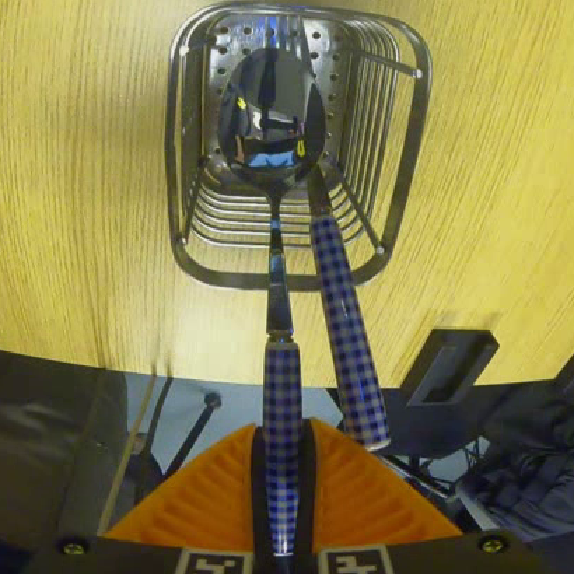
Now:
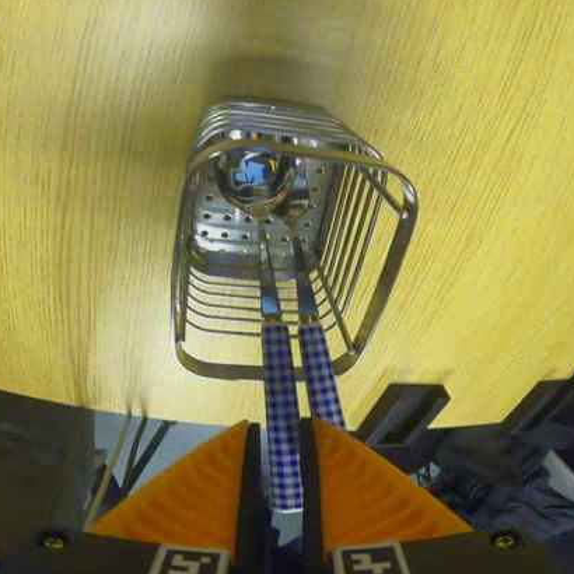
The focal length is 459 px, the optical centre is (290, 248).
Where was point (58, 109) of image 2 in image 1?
[63, 42]
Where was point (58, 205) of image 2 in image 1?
[68, 139]
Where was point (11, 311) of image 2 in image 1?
[27, 261]
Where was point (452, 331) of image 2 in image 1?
[495, 266]
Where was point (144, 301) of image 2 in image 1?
[163, 242]
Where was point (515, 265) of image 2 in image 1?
[556, 190]
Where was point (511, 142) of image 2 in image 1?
[534, 53]
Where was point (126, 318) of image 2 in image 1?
[146, 265]
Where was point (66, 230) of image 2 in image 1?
[77, 165]
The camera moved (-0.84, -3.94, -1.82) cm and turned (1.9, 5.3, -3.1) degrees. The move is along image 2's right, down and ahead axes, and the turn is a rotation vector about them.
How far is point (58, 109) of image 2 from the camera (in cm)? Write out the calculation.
In image 1: (63, 42)
Lens distortion: too large to triangulate
Depth by eye ≈ 20.2 cm
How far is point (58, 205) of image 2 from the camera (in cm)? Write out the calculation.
In image 1: (68, 139)
Lens distortion: too large to triangulate
Depth by eye ≈ 23.0 cm
